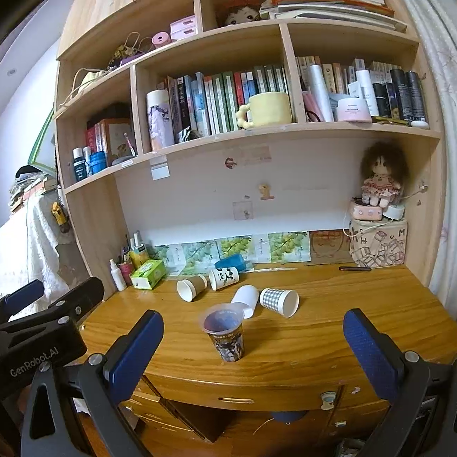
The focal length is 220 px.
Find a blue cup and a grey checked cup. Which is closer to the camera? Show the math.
Blue cup: pixel (231, 262), depth ≈ 75.9 cm
Grey checked cup: pixel (279, 301), depth ≈ 51.8 cm
Depths: 51.8 < 75.9
Answer: grey checked cup
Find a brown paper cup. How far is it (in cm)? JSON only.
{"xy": [191, 287], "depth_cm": 63.8}
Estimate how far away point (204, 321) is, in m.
0.412
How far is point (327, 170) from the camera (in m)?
0.703
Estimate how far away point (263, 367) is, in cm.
40.2
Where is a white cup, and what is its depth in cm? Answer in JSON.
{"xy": [246, 296], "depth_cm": 56.3}
